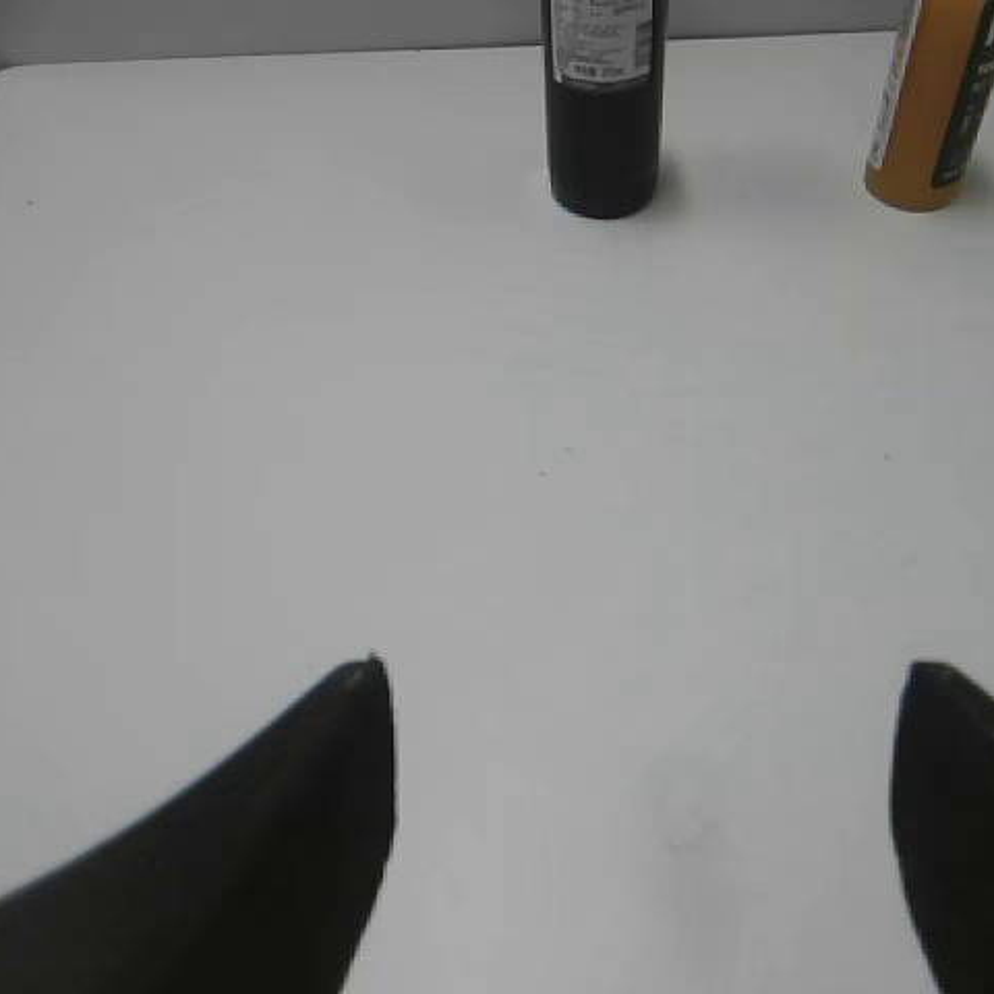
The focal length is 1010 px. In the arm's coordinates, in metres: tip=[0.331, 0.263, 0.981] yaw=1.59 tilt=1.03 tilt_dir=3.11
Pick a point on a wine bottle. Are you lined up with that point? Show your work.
Wine bottle: pixel (609, 106)
Where the gripper would land if lowered straight down: below the picture
Error right in the picture ≈ 0.001 m
Error up in the picture ≈ 0.413 m
Picture right, in the arm's axes = (cos(yaw), sin(yaw)) = (cos(1.59), sin(1.59)) = (-0.019, 1.000)
Picture up, in the arm's axes = (-sin(yaw), cos(yaw)) = (-1.000, -0.019)
Move = error right * picture right + error up * picture up = 0.001 * (-0.019, 1.000) + 0.413 * (-1.000, -0.019) = (-0.413, -0.007) m
Target = tip + move = (0.331, 0.263) + (-0.413, -0.007) = (-0.082, 0.256) m
Length of the move = sqrt((-0.413)^2 + (-0.007)^2) = 0.413 m
Lined up (within 0.02 m)? 0.413 >= 0.02, so no
